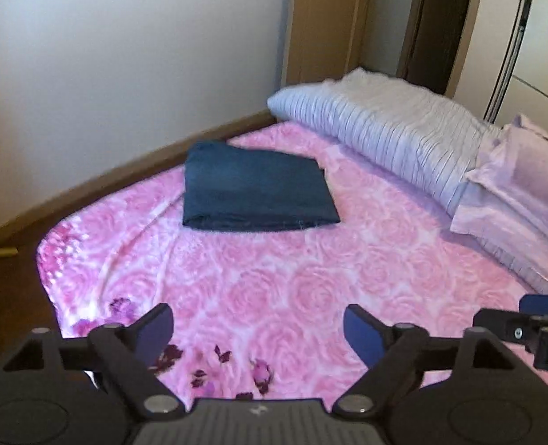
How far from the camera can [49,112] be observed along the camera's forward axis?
1.110 meters

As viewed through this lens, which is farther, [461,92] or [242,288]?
[461,92]

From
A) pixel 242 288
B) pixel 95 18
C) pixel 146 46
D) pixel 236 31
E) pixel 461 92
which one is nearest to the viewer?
pixel 242 288

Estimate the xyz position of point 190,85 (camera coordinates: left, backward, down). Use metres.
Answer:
(0.422, -1.572, -0.712)

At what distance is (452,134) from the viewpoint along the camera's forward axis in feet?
2.572

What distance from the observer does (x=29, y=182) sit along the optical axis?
119.6 cm

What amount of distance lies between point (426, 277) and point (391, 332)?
0.569 meters

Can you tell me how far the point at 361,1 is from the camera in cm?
189.8

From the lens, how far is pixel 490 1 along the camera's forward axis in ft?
4.295

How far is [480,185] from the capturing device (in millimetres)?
674

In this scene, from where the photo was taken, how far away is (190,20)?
132.7 cm

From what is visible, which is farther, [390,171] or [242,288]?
[390,171]

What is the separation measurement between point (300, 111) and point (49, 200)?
1210 mm

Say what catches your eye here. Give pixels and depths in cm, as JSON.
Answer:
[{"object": "striped folded quilt", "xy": [384, 125], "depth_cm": 81.6}, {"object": "pale pillow", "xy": [544, 196], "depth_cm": 56.3}, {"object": "pink rose-patterned bed", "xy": [313, 285], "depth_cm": 54.6}]

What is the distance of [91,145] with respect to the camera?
1.362 m

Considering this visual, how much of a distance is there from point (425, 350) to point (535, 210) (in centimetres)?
75.5

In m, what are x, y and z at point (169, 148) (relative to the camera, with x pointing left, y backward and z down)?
(0.566, -1.717, -0.408)

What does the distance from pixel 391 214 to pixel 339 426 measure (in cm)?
71.3
